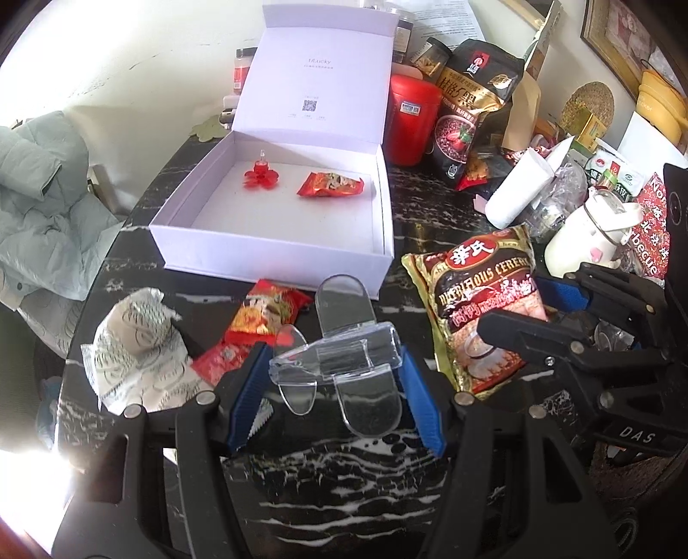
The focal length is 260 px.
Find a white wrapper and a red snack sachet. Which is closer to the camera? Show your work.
White wrapper: pixel (138, 344), depth ≈ 14.5 cm
Red snack sachet: pixel (331, 185), depth ≈ 31.7 cm
Comparison: 14.5 < 31.7
Closer: white wrapper
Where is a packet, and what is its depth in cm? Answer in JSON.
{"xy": [486, 301], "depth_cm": 10.4}
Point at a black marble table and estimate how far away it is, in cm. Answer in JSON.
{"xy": [344, 482], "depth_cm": 14.9}
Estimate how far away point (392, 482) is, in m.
0.150
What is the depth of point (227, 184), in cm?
32.9
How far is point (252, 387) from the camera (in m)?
0.088
